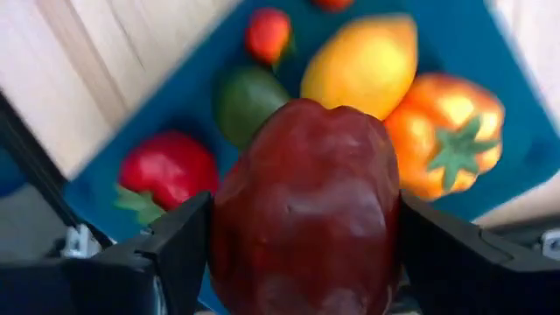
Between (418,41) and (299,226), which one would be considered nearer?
(299,226)

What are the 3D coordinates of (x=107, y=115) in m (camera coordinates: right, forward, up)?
(-0.137, 0.226, 0.034)

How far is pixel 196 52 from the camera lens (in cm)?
19.7

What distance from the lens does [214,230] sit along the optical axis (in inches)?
3.58

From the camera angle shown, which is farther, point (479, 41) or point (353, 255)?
point (479, 41)

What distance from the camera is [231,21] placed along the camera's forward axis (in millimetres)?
187

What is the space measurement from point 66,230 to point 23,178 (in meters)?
0.062

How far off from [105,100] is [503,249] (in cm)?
25.2

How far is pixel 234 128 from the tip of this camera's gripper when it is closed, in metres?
0.085

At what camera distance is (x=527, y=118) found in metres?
0.203

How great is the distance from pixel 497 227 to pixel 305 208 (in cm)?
26.2

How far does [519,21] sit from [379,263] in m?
0.204

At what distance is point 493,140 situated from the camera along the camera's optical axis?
0.534ft

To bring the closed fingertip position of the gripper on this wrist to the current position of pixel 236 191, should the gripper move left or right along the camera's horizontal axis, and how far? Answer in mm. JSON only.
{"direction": "left", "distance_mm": 24}

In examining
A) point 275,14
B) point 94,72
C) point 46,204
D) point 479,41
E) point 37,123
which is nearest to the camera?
point 275,14

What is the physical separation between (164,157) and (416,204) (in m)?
0.149

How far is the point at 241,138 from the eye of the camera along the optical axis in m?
0.179

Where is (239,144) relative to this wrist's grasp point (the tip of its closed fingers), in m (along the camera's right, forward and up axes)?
(-0.036, 0.075, 0.027)

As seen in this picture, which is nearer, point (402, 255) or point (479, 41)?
point (402, 255)

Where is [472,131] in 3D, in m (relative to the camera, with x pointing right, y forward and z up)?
(0.110, 0.160, 0.015)

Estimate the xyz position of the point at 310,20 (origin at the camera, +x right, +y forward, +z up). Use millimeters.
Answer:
(21, 186, 91)

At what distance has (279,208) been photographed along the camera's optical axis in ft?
0.269

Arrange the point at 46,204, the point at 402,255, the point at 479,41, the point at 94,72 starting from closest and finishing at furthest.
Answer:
1. the point at 402,255
2. the point at 479,41
3. the point at 94,72
4. the point at 46,204

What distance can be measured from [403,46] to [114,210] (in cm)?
21.3

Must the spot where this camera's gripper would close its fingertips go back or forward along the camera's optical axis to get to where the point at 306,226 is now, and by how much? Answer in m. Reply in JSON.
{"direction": "back", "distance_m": 0.029}

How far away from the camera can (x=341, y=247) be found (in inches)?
3.16

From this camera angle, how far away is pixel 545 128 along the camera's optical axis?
0.673 ft
